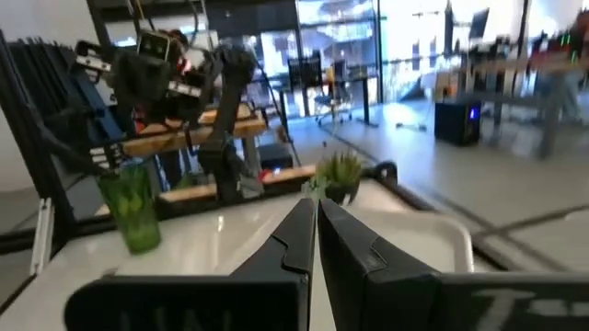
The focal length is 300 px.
<question>the depth at the point at 378,39?
Options: 14.47 m | 4.84 m | 2.80 m | 8.37 m</question>
<answer>4.84 m</answer>
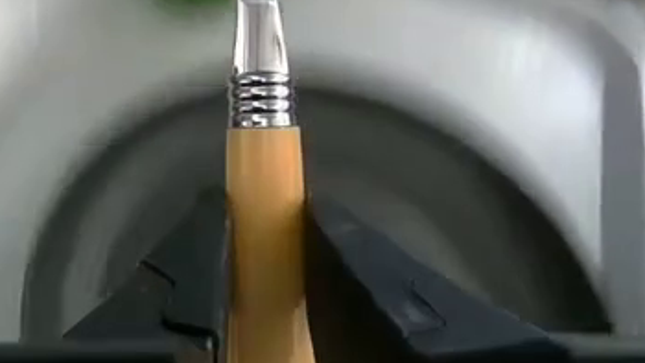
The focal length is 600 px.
<question>the depth at the point at 634,185?
Options: 0.11 m | 0.69 m | 0.21 m | 0.38 m</question>
<answer>0.38 m</answer>
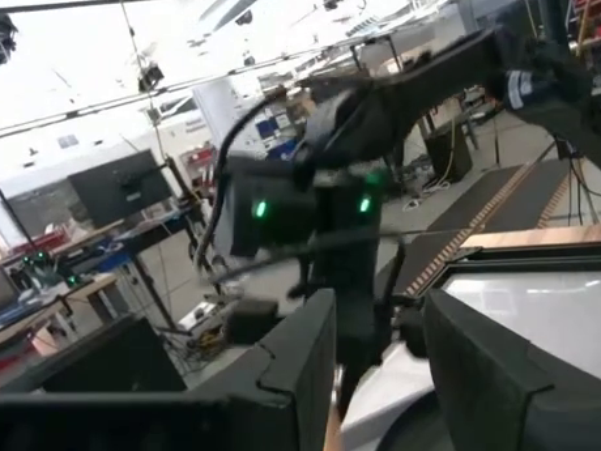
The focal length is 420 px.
<question>the depth at the point at 567,17?
Options: 2.31 m | 1.06 m | 5.02 m | 10.89 m</question>
<answer>1.06 m</answer>
